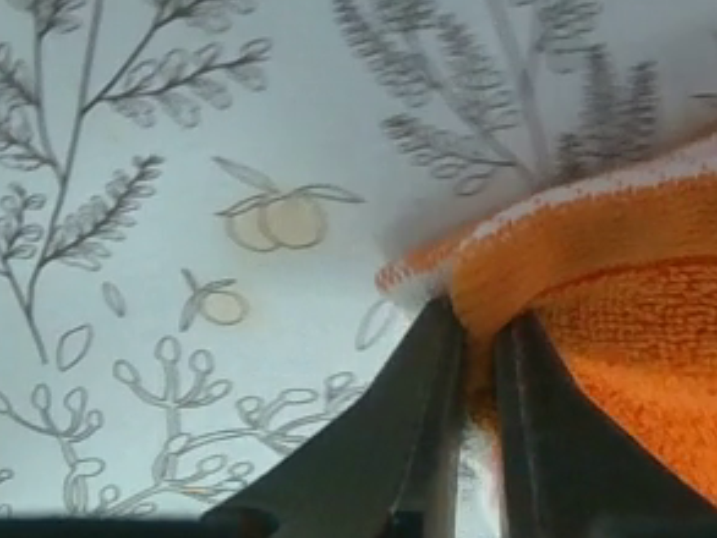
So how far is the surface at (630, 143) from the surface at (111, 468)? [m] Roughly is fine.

Roughly 0.11 m.

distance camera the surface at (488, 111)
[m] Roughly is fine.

Roughly 0.13 m.

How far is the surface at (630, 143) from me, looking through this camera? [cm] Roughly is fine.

The surface at (630, 143) sits about 13 cm away.

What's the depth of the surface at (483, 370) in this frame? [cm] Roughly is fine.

It's 14 cm away.

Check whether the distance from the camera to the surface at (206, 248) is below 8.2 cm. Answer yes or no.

No.

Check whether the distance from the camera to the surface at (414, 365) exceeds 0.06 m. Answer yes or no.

Yes.

